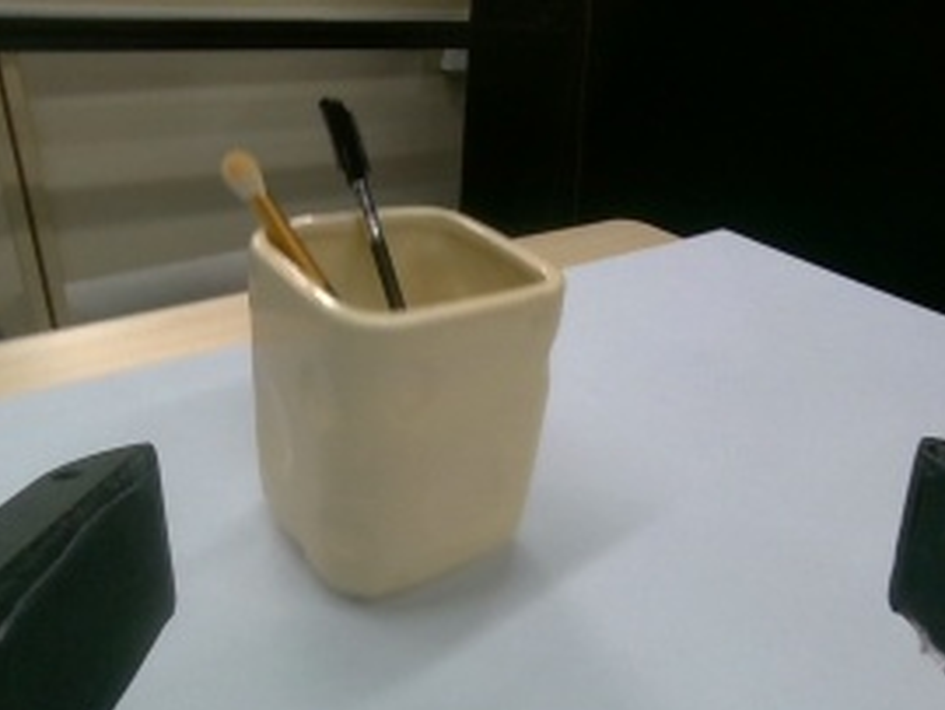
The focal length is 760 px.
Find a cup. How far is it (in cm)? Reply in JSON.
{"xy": [400, 393], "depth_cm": 21.2}
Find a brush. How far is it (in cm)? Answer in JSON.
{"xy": [239, 166], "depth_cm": 23.1}
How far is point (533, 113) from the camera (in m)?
1.40
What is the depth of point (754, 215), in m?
1.22
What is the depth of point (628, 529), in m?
0.31
